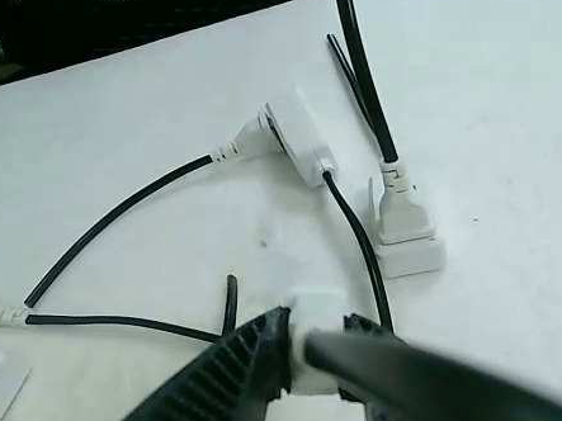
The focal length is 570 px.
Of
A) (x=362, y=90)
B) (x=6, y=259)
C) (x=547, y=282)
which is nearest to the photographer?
(x=362, y=90)

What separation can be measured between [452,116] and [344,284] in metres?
0.109

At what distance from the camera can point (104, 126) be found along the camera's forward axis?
1.272 feet

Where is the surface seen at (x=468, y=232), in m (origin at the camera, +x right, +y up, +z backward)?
(0.084, -0.010, -0.254)

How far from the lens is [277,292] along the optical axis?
270mm

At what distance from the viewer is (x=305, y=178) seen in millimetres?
290

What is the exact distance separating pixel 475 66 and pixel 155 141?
19.3cm

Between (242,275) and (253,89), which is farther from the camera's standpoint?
(253,89)

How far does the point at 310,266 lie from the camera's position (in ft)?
0.892

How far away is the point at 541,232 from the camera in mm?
242

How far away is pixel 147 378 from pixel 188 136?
15.1 centimetres

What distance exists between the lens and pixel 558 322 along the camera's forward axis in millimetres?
217

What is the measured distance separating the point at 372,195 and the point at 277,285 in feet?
0.204

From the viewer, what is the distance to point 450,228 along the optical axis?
0.848 ft

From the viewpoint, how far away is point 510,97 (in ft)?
0.955

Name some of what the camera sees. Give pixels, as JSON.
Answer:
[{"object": "white plug", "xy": [317, 312]}]

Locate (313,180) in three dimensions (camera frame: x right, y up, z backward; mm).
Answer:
(17, 15, -289)

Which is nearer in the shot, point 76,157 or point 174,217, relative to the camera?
point 174,217
